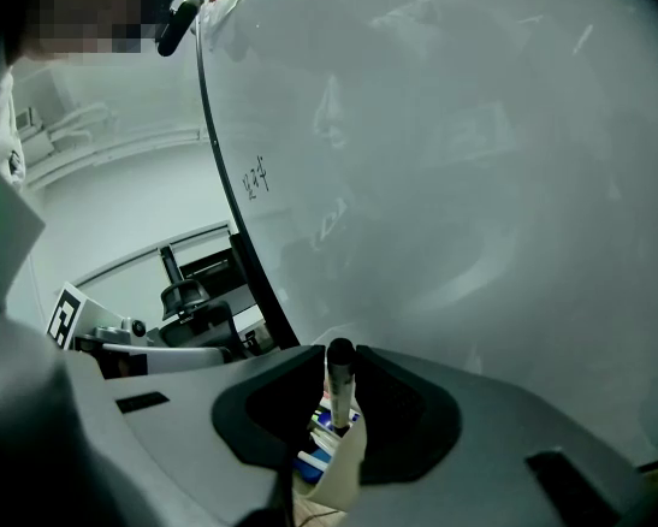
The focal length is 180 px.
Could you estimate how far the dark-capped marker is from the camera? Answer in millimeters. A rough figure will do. 101 mm
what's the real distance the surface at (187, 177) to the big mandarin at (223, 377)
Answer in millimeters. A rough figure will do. No big mandarin in this image
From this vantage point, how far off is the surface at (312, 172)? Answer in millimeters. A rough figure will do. 99 mm
